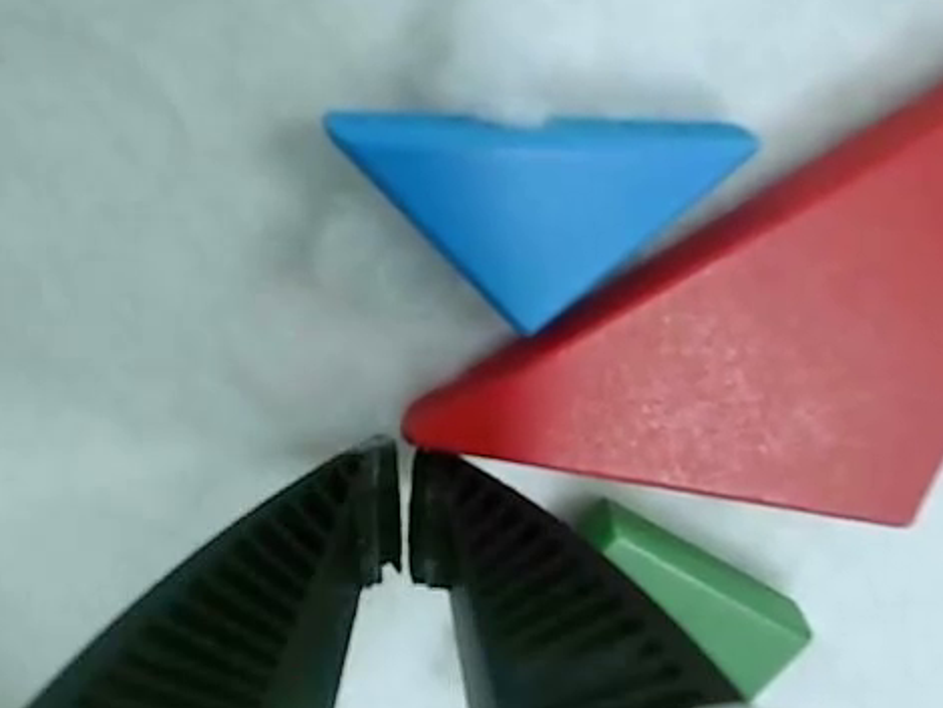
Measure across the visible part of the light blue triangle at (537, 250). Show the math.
Physical span: about 2.4 cm
Opposite edges: (535, 331), (541, 124)
Span in the image = sqrt((541 - 535)^2 + (331 - 124)^2) = 207 px
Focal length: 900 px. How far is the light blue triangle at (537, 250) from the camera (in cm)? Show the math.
Depth = focal length * physical span / span in the image = 900 * 2.4 / 207 = 10.4 cm
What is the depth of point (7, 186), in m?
0.11
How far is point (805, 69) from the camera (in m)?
0.11
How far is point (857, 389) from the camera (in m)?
0.11
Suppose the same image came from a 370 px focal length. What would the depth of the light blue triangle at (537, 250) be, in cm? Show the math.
Depth = focal length * physical span / span in the image = 370 * 2.4 / 207 = 4.3 cm
